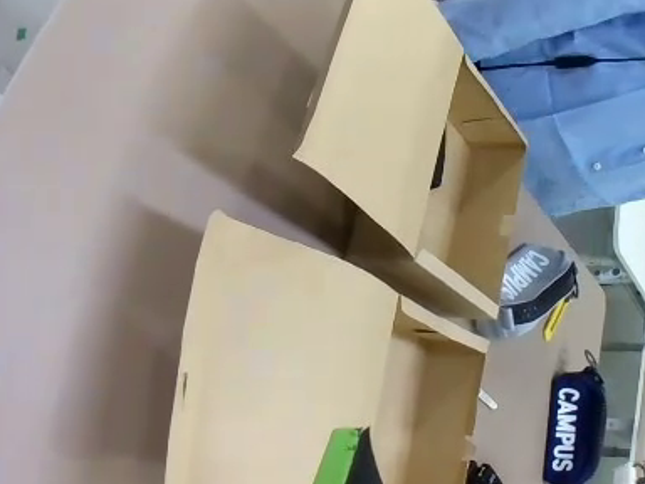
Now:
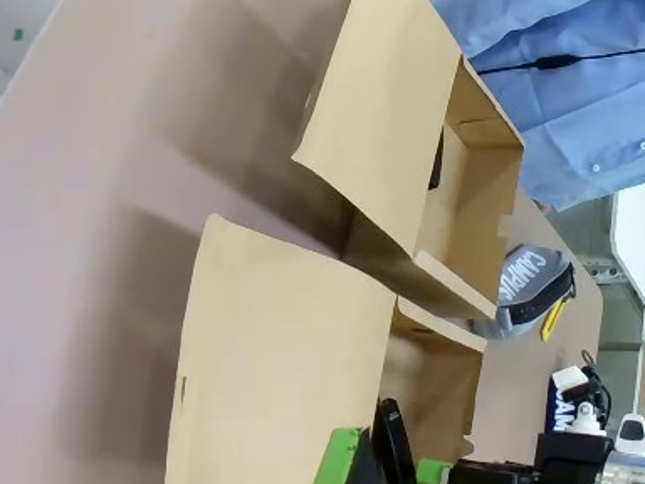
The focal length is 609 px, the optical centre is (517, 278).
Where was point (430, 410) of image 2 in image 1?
[432, 411]
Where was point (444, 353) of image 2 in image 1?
[446, 353]
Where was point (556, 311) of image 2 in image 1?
[559, 311]
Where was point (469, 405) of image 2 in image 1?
[471, 405]
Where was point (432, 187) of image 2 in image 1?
[434, 186]
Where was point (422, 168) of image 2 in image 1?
[424, 168]
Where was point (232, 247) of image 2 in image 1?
[235, 245]
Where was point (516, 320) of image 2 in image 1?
[518, 319]
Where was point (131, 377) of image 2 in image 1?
[132, 375]
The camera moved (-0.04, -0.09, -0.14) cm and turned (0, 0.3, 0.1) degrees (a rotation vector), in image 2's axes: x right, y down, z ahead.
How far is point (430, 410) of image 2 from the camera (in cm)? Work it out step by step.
Same point in image 1: (432, 411)
Lens distortion: small
Without the rotation = (432, 411) rotated by (0, -0.3, -0.1) degrees = (429, 411)
Parallax in x = 429 - 430 = -1 px, too small to triangulate
Estimated depth ≈ 68.6 cm
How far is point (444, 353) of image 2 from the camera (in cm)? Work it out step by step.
Same point in image 1: (446, 353)
Lens distortion: small
Without the rotation = (446, 353) rotated by (0, -0.3, -0.1) degrees = (443, 353)
Parallax in x = 443 - 444 = -1 px, too small to triangulate
Estimated depth ≈ 70.4 cm
